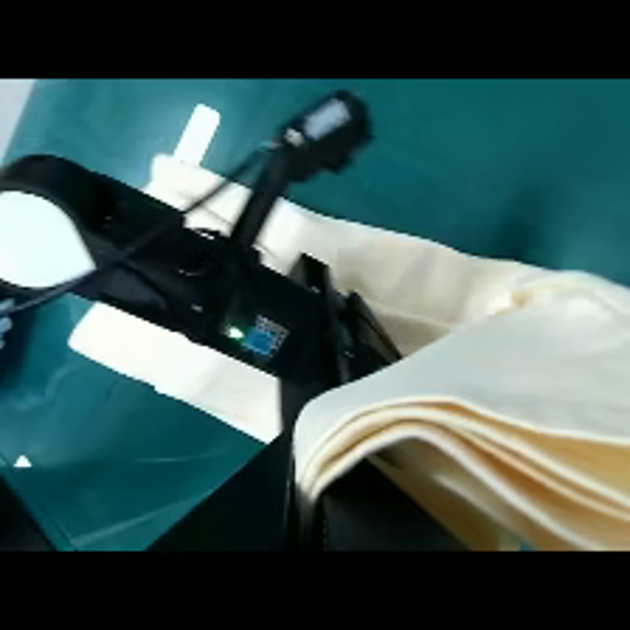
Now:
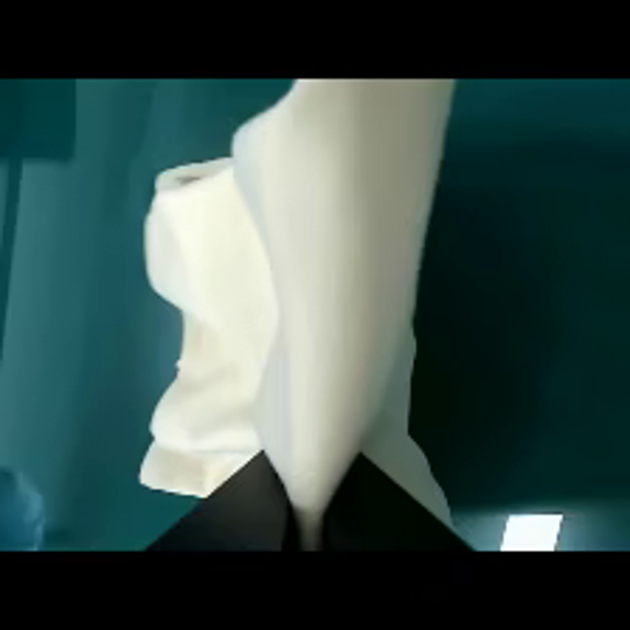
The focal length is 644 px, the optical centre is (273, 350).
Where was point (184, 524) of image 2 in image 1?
on the gripper
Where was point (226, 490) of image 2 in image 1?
on the gripper
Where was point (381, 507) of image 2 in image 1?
on the gripper
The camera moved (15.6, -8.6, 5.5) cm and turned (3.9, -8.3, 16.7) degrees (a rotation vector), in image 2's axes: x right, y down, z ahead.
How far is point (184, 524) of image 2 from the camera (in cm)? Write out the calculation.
Match in image 1: it moves with the camera, so can't triangulate
Depth by eye ≈ 11.6 cm
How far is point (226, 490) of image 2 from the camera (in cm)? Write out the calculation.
Match in image 1: it moves with the camera, so can't triangulate
Depth by eye ≈ 12.6 cm
